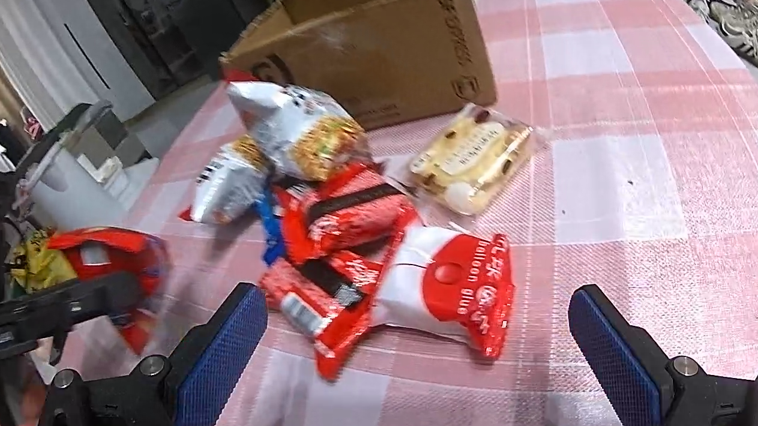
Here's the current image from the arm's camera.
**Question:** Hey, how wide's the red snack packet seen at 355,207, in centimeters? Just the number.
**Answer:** 3.8

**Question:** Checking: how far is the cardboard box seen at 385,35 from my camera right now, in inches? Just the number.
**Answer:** 8.6

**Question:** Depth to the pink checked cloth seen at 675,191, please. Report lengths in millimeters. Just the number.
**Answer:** 163

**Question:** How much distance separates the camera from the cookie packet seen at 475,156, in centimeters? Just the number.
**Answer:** 20.5

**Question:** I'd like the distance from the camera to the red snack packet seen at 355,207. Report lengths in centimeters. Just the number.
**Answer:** 18.1

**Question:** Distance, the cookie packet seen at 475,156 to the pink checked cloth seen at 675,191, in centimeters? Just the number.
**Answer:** 11.5

